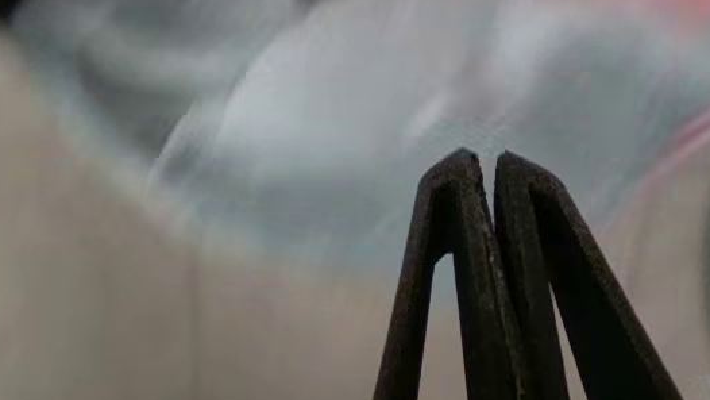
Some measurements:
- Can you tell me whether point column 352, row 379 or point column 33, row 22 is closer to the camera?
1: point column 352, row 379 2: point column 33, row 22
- 2
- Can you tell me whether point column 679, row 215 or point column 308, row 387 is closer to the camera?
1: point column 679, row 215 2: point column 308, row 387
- 1
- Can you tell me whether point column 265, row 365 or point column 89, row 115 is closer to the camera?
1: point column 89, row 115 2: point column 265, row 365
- 1
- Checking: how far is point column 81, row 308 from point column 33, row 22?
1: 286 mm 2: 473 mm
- 2
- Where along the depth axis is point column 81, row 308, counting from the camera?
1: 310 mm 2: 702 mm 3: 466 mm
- 2
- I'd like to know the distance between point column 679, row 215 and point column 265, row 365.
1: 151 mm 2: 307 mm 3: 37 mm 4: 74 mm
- 2
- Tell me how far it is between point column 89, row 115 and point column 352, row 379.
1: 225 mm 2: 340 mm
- 2
